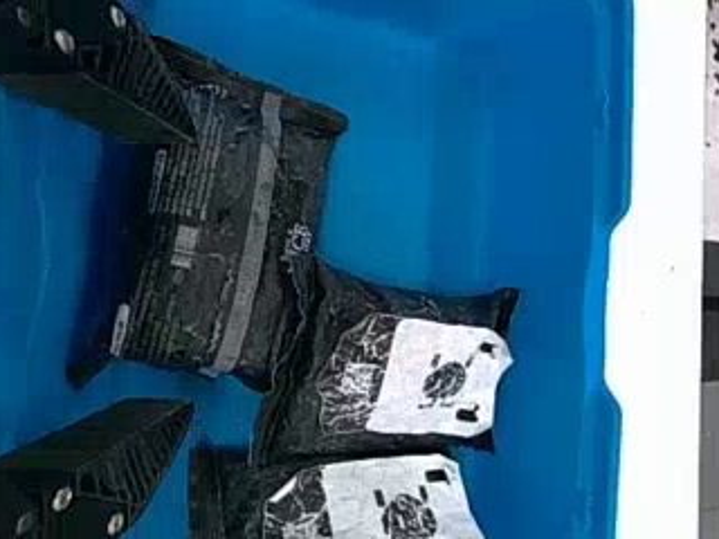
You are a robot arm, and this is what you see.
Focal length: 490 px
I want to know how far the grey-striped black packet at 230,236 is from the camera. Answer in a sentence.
The grey-striped black packet at 230,236 sits 17.5 cm from the camera.
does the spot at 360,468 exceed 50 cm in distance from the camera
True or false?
False.
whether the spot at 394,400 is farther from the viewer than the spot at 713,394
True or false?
False.
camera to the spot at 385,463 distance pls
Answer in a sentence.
From where the picture was taken, the spot at 385,463 is about 21.4 cm away.
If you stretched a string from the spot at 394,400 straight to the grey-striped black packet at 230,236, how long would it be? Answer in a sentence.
As the crow flies, the spot at 394,400 to the grey-striped black packet at 230,236 is 9.7 cm.
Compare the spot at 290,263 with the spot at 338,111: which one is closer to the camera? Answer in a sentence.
Out of the spot at 290,263 and the spot at 338,111, closest to the camera is the spot at 290,263.
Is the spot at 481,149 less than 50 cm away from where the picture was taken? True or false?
True.
